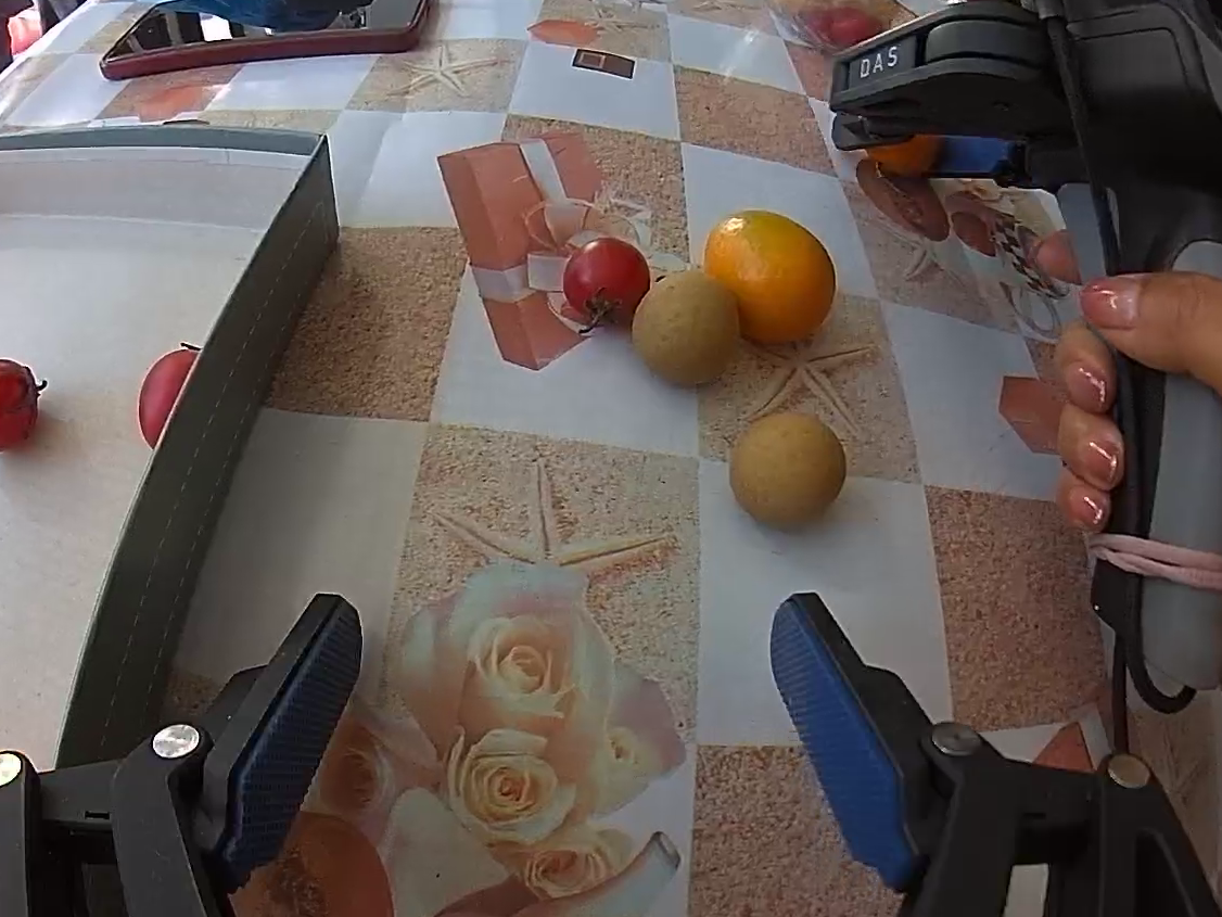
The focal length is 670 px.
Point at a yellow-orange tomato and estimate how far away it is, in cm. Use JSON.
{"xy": [764, 256], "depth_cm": 15.5}
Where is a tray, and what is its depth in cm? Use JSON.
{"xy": [11, 599], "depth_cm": 11.1}
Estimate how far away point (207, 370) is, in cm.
11.4
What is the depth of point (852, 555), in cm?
14.4
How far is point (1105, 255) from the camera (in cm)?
11.1
